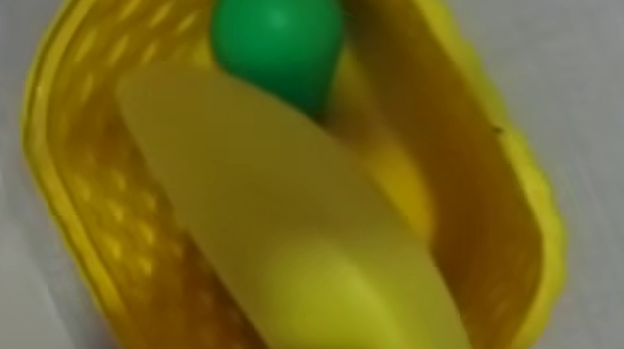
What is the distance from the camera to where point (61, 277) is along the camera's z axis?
406mm

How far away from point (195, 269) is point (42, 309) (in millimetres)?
173

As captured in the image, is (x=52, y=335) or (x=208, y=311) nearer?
(x=208, y=311)

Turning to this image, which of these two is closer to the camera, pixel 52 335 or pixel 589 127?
pixel 589 127

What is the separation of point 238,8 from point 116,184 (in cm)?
9.9

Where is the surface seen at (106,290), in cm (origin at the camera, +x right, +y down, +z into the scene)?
(-9.5, 5.1, 27.1)

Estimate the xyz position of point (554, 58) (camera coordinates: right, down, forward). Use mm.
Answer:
(122, -61, 297)

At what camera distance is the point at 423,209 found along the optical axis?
306mm

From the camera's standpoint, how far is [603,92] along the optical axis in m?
0.289

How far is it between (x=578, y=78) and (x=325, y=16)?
132 millimetres

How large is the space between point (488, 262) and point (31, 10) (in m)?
0.358

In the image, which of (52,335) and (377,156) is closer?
(377,156)

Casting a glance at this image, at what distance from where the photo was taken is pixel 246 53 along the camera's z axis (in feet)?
0.885

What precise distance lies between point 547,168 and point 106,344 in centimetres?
30.8

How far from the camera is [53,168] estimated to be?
27.3 centimetres

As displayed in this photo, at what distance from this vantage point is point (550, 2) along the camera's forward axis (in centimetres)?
29.4

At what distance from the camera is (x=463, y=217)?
289 mm

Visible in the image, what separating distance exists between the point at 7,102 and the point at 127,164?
19.2cm

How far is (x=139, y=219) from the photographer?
0.949 feet

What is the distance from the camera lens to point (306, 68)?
275 mm

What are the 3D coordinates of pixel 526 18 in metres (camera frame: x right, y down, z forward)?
(0.108, -0.081, 0.299)
